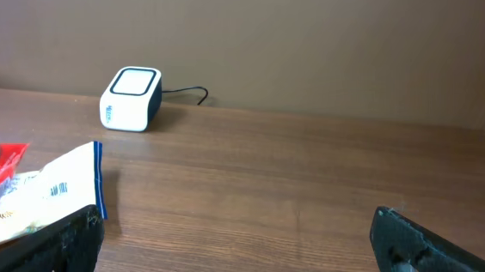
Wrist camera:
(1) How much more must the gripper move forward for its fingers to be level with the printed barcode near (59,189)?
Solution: ~6.6 in
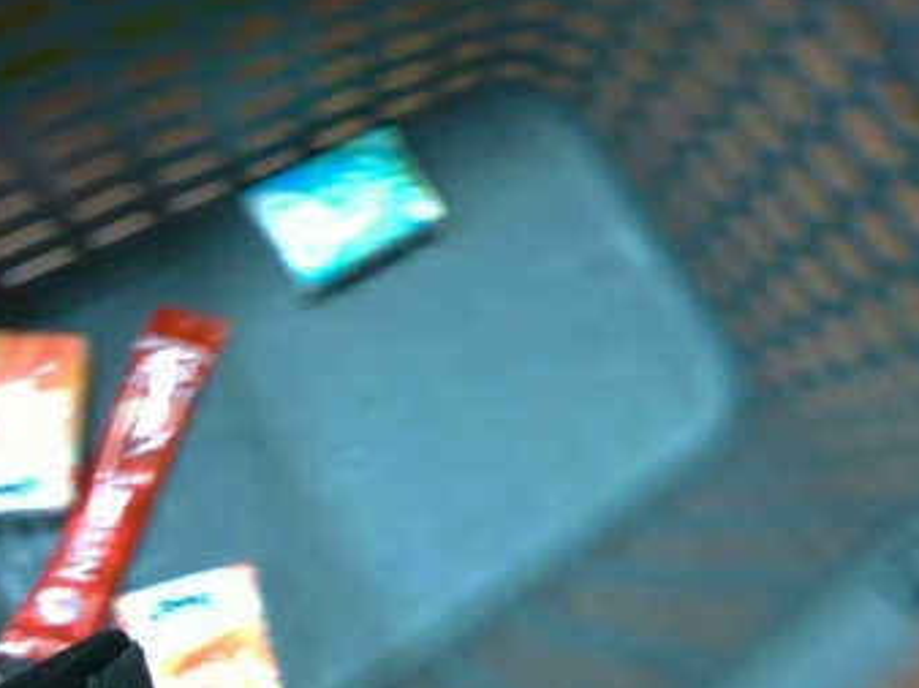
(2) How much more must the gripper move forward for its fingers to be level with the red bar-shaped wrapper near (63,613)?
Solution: ~7.9 in
